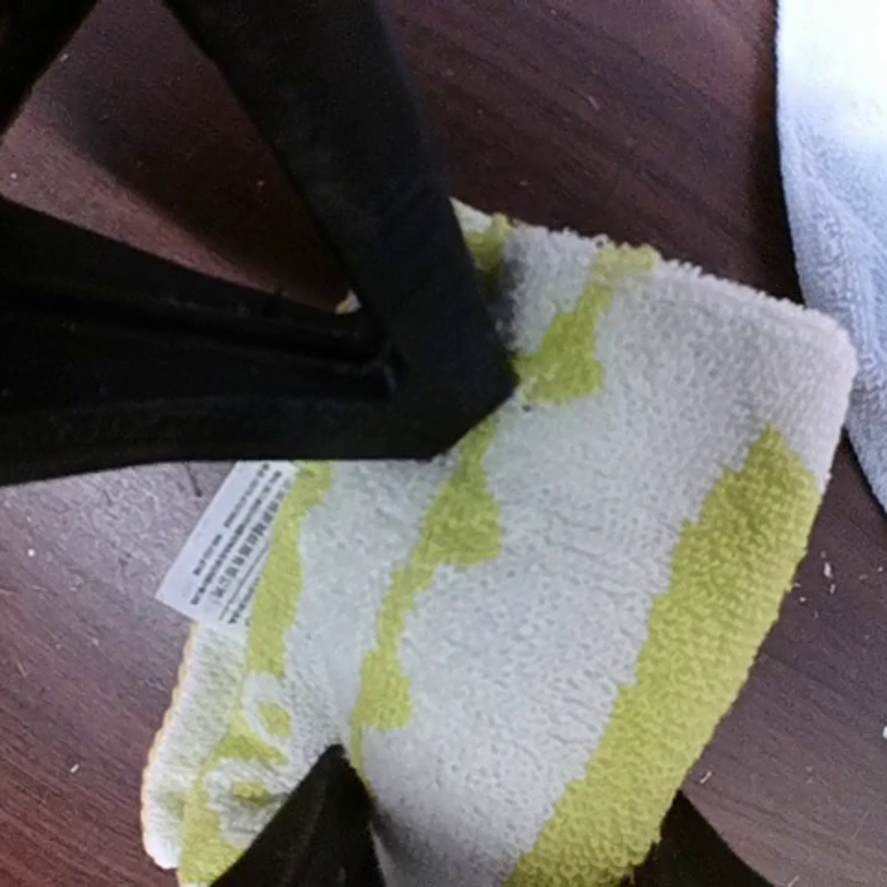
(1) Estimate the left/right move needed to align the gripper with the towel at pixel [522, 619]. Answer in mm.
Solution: right: 3 mm
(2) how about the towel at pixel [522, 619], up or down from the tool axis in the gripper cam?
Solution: up
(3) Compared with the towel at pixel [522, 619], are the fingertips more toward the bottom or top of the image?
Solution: bottom
